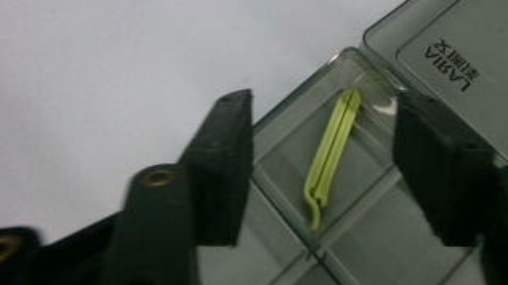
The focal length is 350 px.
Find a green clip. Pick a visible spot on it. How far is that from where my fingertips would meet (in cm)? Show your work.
Where the fingertips would meet: at (323, 117), depth ≈ 11.2 cm
Green clip: at (330, 149), depth ≈ 16.5 cm
Ahead = object depth - fingertip depth = 16.5 - 11.2 = 5.3 cm
Right of the fingertips ≈ 0.8 cm
Down from the fingertips ≈ 1.8 cm
Straight-line distance = √(ahead² + right² + down²) = √(5.3² + 0.8² + 1.8²) = 5.7 cm
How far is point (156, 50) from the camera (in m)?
0.191
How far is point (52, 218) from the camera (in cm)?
16.4
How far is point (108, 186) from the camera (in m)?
0.168
